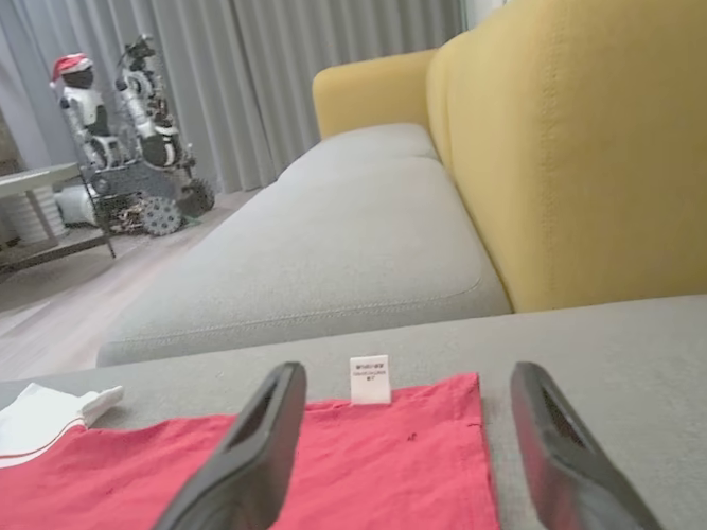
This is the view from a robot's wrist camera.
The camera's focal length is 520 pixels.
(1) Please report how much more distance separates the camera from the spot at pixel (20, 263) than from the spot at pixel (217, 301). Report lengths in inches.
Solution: 68.2 inches.
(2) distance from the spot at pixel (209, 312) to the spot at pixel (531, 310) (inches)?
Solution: 16.4 inches.
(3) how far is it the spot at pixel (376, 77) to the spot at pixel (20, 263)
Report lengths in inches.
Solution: 73.6 inches.
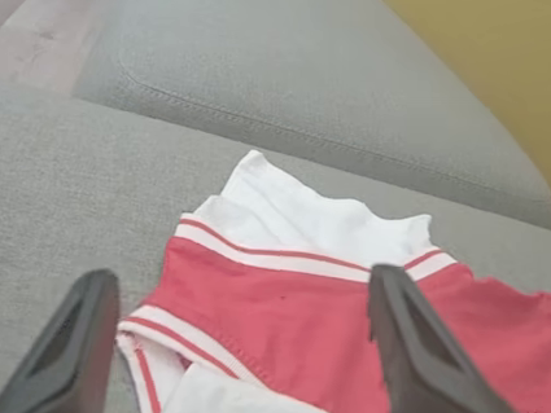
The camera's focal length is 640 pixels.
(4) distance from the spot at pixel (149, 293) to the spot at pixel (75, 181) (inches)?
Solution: 4.0 inches.
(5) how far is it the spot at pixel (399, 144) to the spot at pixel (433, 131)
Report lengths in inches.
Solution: 2.5 inches.
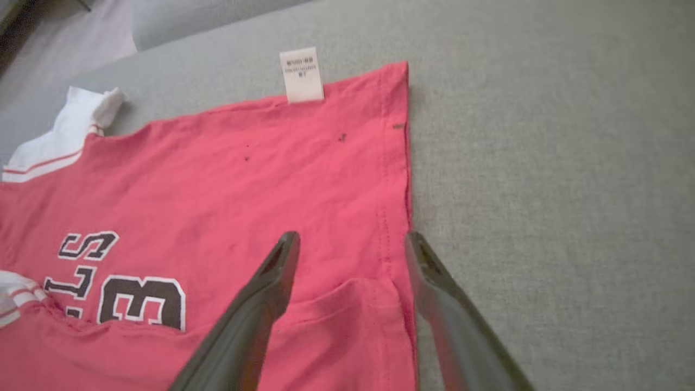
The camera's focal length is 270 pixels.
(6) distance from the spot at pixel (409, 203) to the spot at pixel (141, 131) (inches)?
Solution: 9.4 inches.
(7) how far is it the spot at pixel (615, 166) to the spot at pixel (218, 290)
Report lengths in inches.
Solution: 10.4 inches.
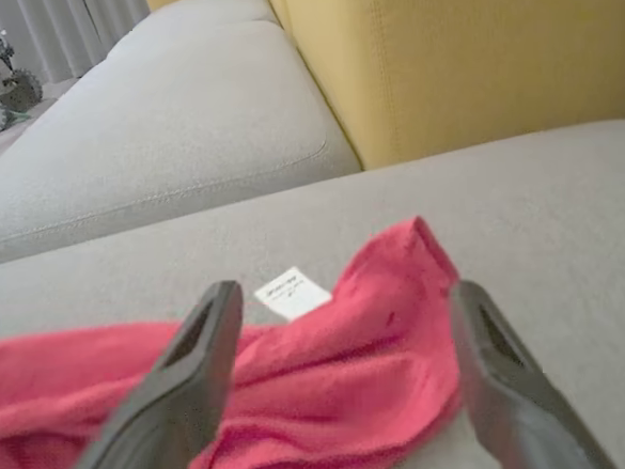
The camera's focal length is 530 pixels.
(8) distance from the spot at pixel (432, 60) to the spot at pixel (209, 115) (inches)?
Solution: 13.5 inches.
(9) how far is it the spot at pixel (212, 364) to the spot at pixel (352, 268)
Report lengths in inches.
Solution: 6.5 inches.
